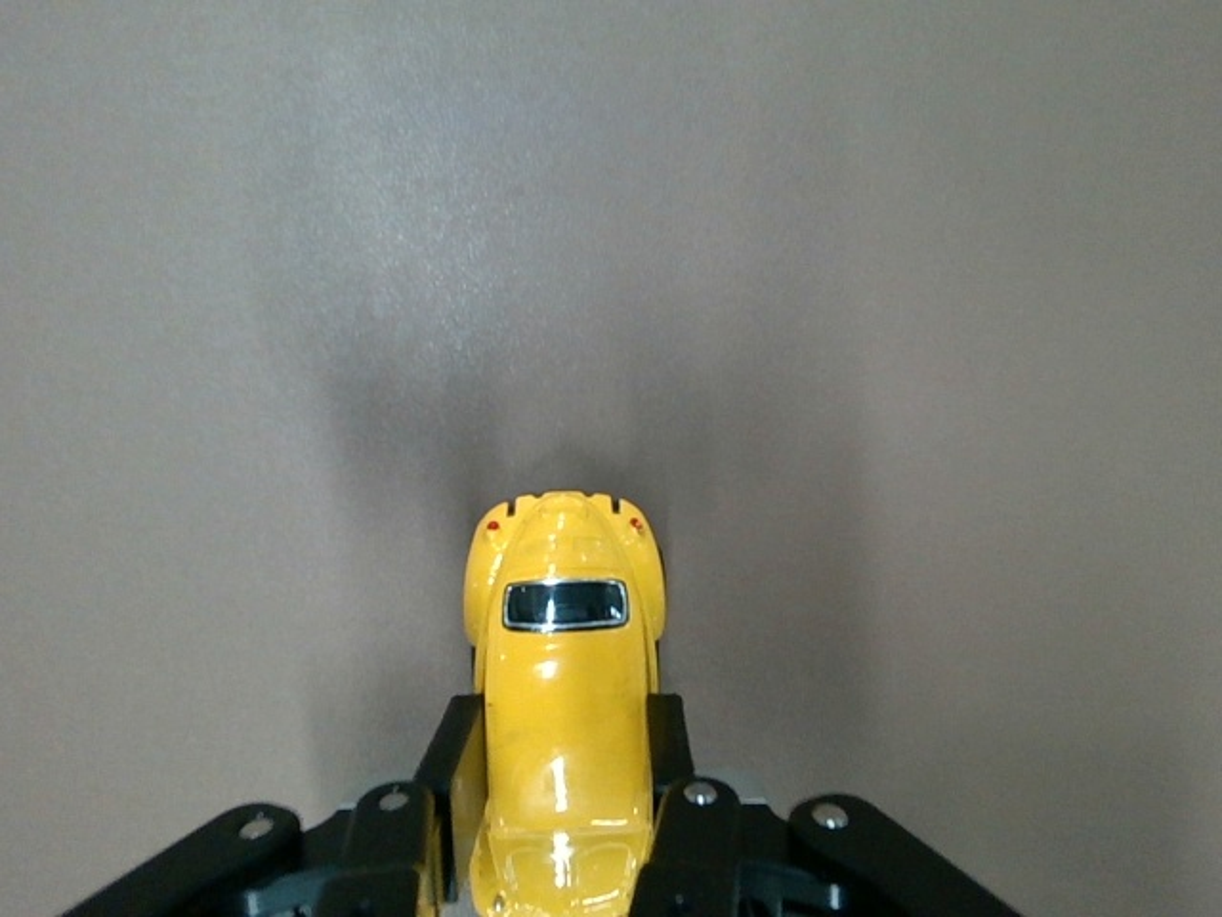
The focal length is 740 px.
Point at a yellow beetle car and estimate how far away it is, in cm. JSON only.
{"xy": [566, 591], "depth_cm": 15.7}
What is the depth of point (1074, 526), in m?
0.202
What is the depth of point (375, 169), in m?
0.176
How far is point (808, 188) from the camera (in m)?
0.186
